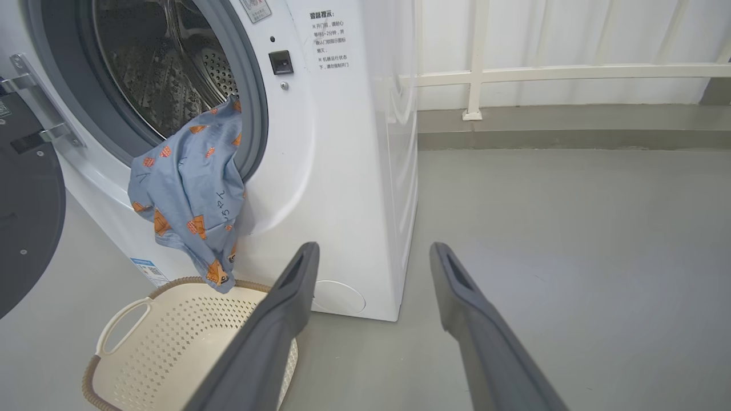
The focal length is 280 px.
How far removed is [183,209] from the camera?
40.0 cm

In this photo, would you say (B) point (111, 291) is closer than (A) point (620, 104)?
Yes

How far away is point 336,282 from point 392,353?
159 mm

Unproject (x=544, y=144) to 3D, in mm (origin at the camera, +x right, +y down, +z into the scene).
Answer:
(594, -198, 915)

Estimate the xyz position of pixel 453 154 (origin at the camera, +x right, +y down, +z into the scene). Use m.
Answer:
(0.310, -0.174, 0.982)

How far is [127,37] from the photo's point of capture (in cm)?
45.0

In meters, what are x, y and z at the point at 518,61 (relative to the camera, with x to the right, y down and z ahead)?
(0.510, -0.475, 0.912)

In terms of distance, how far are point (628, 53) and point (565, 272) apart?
79.7 cm

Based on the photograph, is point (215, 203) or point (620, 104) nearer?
point (215, 203)

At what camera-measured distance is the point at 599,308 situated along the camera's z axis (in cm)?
48.5

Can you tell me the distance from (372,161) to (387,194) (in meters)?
0.06

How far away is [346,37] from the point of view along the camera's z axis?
24.0 centimetres

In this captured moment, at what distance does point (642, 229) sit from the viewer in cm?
60.5

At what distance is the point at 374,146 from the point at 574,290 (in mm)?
498

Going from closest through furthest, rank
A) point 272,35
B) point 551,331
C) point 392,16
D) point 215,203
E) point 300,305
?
point 300,305 → point 272,35 → point 392,16 → point 215,203 → point 551,331

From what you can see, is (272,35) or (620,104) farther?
(620,104)

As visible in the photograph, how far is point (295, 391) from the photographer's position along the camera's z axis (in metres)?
0.46

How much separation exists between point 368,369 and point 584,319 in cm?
38.2

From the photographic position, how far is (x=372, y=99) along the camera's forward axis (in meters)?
0.27

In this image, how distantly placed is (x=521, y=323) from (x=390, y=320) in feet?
0.75

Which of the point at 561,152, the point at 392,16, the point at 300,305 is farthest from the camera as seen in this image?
the point at 561,152

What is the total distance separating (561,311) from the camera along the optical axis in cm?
49.2

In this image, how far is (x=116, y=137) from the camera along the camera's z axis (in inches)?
16.38
